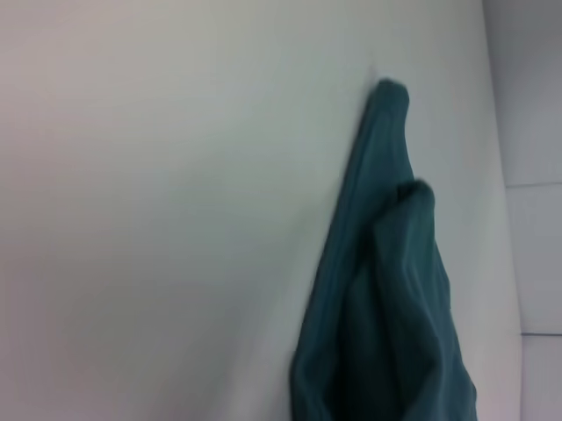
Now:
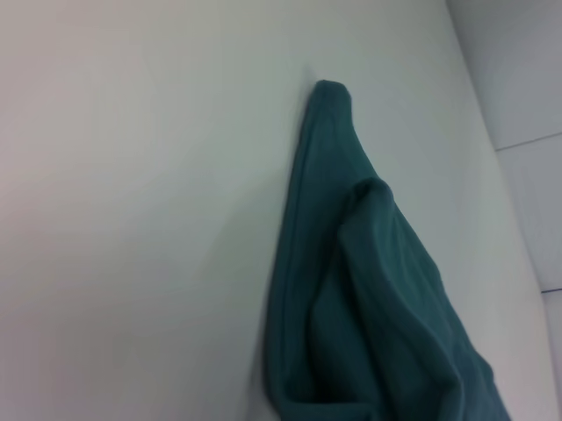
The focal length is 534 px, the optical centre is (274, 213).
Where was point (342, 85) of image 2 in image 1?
[403, 85]
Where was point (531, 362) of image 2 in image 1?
[504, 398]
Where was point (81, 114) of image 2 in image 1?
[204, 58]
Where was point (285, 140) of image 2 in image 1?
[348, 129]
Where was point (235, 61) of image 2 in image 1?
[321, 43]
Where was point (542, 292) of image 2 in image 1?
[522, 334]
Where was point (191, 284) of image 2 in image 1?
[262, 242]
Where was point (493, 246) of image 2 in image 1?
[490, 279]
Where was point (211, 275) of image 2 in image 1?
[277, 238]
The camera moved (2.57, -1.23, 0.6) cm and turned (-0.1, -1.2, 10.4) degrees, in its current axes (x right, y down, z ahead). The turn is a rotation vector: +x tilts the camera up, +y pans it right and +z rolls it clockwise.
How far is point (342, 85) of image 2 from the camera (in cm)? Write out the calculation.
In image 1: (403, 85)
Lens distortion: small
With the camera's turn undone = (403, 85) rotated by (0.1, 1.2, -10.4) degrees = (389, 61)
Shift in x = 389 - 342 = 47 px
Pixels from centre = 389 - 274 = 115 px
Depth = (focal length * move right - pixels from centre * move ahead) / shift = (534 * 2.57 - 115 * 0.6) / 47 = (1372.38 - 69) / 47 = 1303.38 / 47 = 27.7 cm
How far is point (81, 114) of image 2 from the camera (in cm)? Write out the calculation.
In image 1: (204, 58)
Lens distortion: small
With the camera's turn undone = (204, 58) rotated by (0.1, 1.2, -10.4) degrees = (188, 72)
Shift in x = 188 - 81 = 107 px
Pixels from centre = 188 - 274 = -86 px
Depth = (focal length * move right - pixels from centre * move ahead) / shift = (534 * 2.57 - (-86) * 0.6) / 107 = (1372.38 - (-51.6)) / 107 = 1423.98 / 107 = 13.3 cm
